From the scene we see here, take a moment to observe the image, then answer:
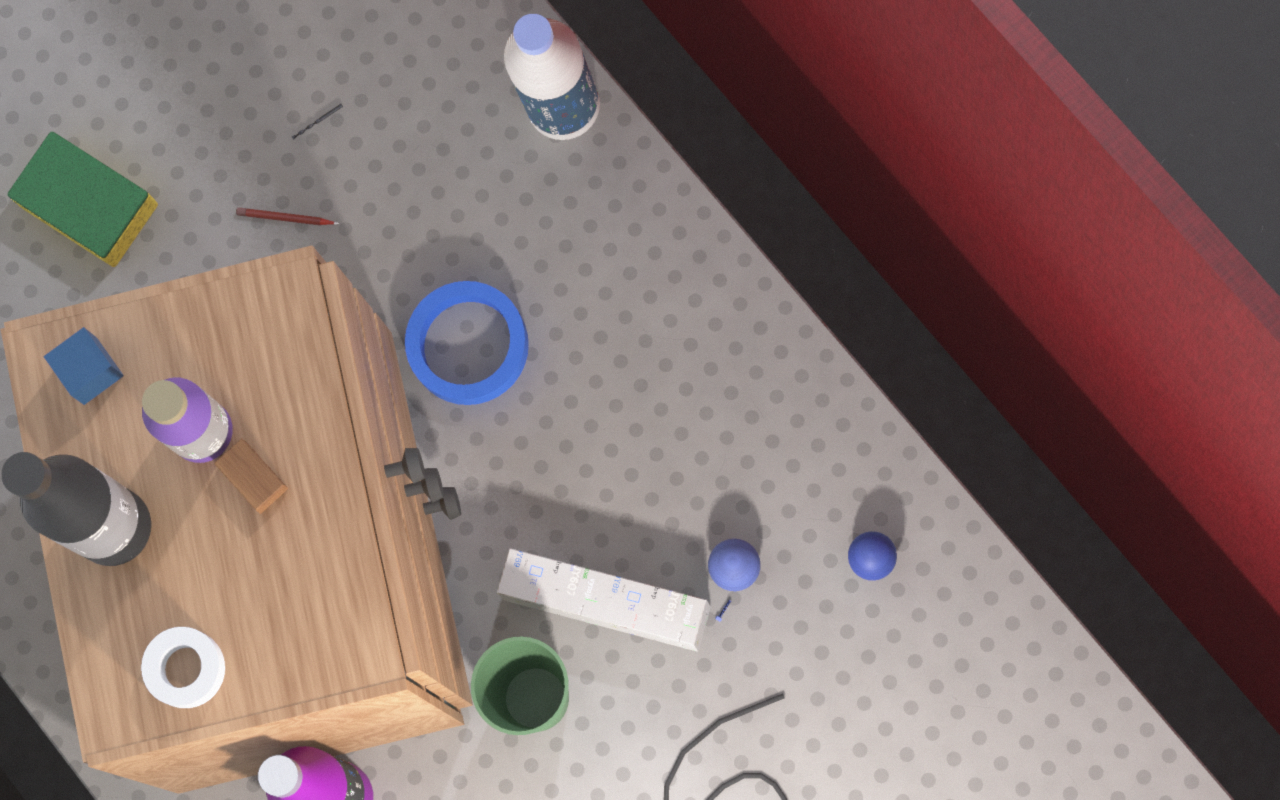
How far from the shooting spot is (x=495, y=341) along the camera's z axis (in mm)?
2644

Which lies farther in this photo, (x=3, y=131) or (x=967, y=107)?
(x=3, y=131)

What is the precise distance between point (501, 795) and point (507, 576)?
0.179 metres

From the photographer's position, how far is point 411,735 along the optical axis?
2.574m

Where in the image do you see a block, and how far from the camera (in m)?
[251, 476], 2.341 m

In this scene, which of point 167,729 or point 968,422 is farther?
point 968,422

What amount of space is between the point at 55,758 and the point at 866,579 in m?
1.065

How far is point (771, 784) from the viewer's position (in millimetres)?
2546

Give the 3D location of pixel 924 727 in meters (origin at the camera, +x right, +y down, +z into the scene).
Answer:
(0.229, 0.264, 2.547)

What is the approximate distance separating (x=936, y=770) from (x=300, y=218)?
2.317 feet

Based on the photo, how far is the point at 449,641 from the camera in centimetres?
252.7

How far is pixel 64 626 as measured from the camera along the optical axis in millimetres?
2350

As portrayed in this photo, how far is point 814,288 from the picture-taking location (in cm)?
326.0

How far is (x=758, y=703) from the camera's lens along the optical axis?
8.401 feet

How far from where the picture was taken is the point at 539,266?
265.3cm

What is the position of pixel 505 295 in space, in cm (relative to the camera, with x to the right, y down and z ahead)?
(-11.2, -8.7, 262.6)

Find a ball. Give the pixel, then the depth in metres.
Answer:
[872,555], 2.538 metres

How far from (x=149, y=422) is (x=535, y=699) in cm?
46.3
